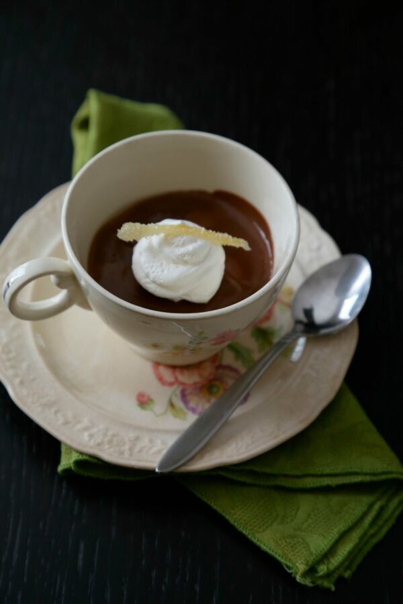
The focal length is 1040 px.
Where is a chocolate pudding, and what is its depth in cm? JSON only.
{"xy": [204, 216], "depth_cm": 46.2}
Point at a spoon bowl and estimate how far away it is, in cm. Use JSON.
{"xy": [332, 296], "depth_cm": 46.3}
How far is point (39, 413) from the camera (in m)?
0.419
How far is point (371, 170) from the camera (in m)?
0.543
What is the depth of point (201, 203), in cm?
46.7
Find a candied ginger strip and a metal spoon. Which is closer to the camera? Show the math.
Candied ginger strip: pixel (176, 230), depth ≈ 40.9 cm
Metal spoon: pixel (310, 320), depth ≈ 45.7 cm
Compare the depths: 40.9 < 45.7
Closer: candied ginger strip
